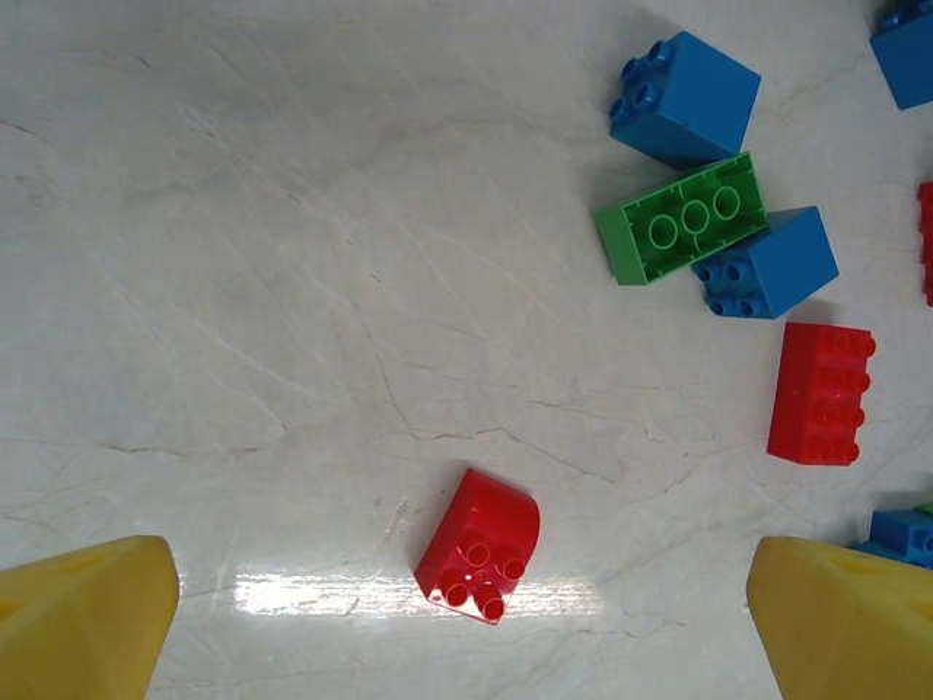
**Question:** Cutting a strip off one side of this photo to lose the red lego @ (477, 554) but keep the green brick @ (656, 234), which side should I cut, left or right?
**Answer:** left

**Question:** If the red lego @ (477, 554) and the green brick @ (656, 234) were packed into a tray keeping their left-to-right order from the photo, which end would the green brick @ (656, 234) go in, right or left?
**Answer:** right

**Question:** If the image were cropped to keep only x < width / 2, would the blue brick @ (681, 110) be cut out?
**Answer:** yes

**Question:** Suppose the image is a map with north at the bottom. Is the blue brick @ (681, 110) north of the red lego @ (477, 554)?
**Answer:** no

